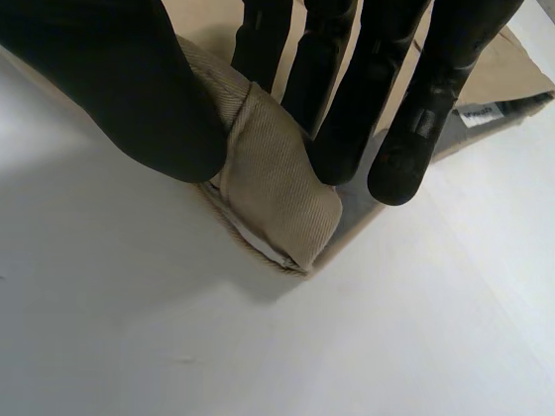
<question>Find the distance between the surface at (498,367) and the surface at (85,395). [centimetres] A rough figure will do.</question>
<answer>19cm.</answer>
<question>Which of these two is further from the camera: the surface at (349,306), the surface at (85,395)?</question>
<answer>The surface at (349,306).</answer>
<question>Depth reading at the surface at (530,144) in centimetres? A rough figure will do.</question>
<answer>33cm.</answer>
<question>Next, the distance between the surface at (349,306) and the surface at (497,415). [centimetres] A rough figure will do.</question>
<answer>10cm.</answer>
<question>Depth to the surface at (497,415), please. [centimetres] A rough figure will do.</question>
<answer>19cm.</answer>
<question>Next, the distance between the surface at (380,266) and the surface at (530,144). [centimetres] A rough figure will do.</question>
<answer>23cm.</answer>
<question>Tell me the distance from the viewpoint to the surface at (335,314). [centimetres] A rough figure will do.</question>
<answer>17cm.</answer>
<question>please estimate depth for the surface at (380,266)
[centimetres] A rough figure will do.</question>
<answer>19cm.</answer>
